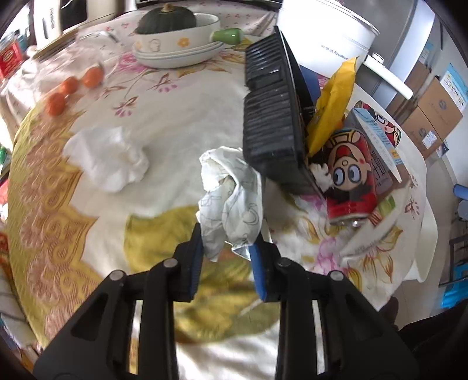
<question>Do you think the crumpled printed paper wrapper at (232, 199) is too wide for the gripper fingers if they open to 5.7 cm?</question>
<answer>No</answer>
<question>To get the crumpled printed paper wrapper at (232, 199) over to the white tissue wad at (110, 158), would it have to go right or left in the image?</question>
<answer>Left</answer>
<question>Is the red cartoon can at (349, 181) at a smaller or larger distance from the camera than the tilted black plastic tray at (272, 117)? Say closer or farther.</question>
<answer>Farther</answer>
<question>With respect to the tilted black plastic tray at (272, 117), is the white tissue wad at (110, 158) on the right or the left as seen in the photo?</question>
<answer>Left</answer>
<question>Someone wants to drag the crumpled printed paper wrapper at (232, 199) to the red cartoon can at (349, 181). Do they drag it right or left in the picture?</question>
<answer>Right</answer>
<question>Direction in the image for moving the tilted black plastic tray at (272, 117) to the crumpled printed paper wrapper at (232, 199)? Answer up or down.</question>
<answer>Down</answer>
<question>Image-space vertical direction of the tilted black plastic tray at (272, 117) relative to the red cartoon can at (349, 181): up or down?</question>
<answer>Up</answer>
